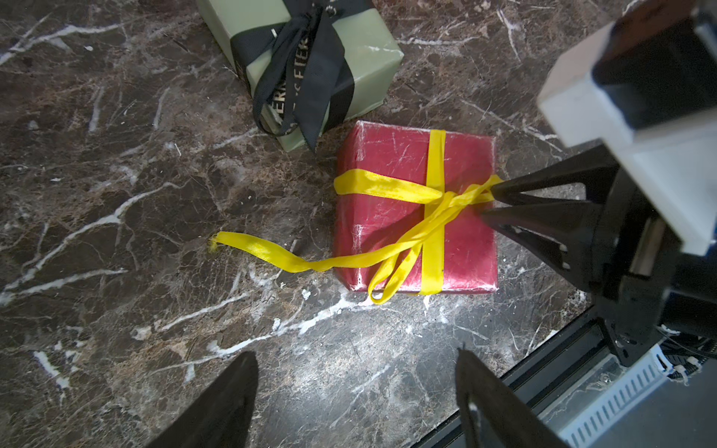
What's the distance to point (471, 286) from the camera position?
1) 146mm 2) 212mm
2

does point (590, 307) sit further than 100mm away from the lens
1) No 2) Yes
2

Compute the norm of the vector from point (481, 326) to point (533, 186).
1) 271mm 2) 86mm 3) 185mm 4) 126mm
3

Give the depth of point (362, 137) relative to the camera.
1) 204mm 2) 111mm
1

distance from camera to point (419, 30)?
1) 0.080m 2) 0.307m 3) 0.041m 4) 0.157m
2

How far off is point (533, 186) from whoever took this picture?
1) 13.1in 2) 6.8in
2

